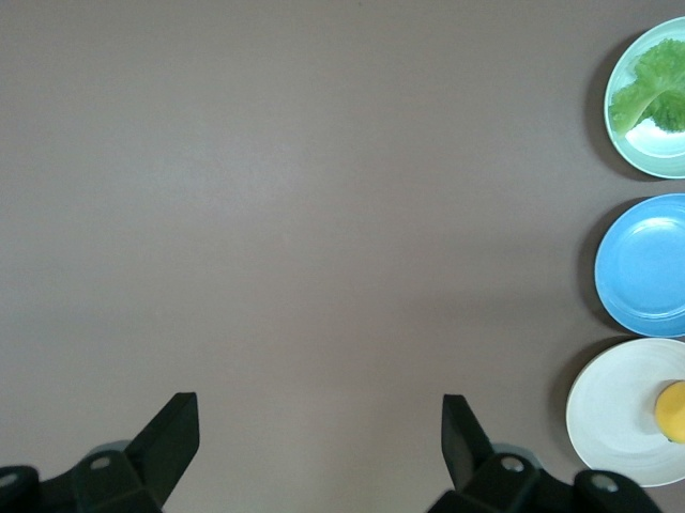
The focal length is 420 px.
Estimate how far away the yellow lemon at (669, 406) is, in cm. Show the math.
Physical size ≈ 7.2 cm
Edges: (669, 385), (669, 438)
Apparent size = 438 − 385 = 53 px
Distance = focal length × physical size ÷ apparent size = 420 × 7.2 ÷ 53 = 57.1 cm
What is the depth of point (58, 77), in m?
0.589
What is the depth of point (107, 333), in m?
0.639
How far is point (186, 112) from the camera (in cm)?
58.6
